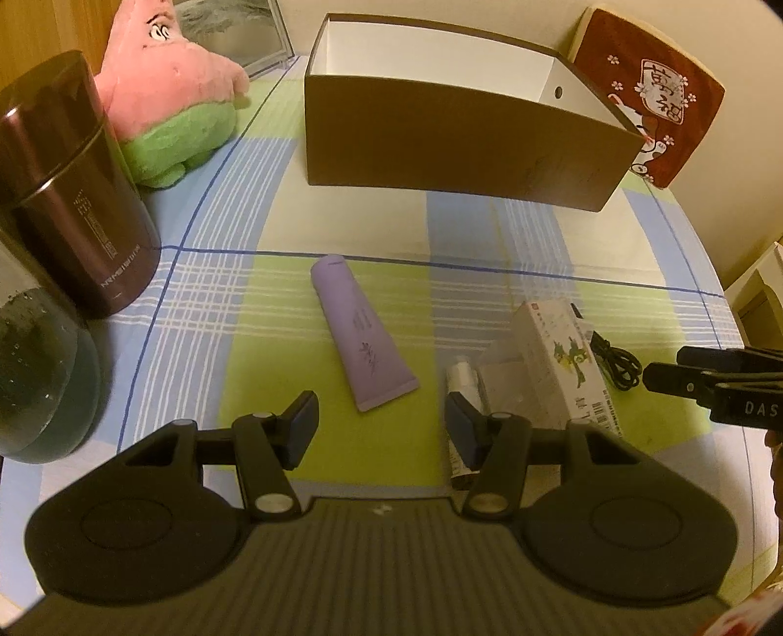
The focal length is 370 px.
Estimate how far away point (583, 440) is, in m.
0.08
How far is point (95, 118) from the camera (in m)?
0.15
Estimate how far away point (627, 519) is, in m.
0.05
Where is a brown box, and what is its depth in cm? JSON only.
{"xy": [420, 104], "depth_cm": 26.6}
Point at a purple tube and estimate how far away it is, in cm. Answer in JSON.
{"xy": [379, 374], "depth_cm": 24.1}
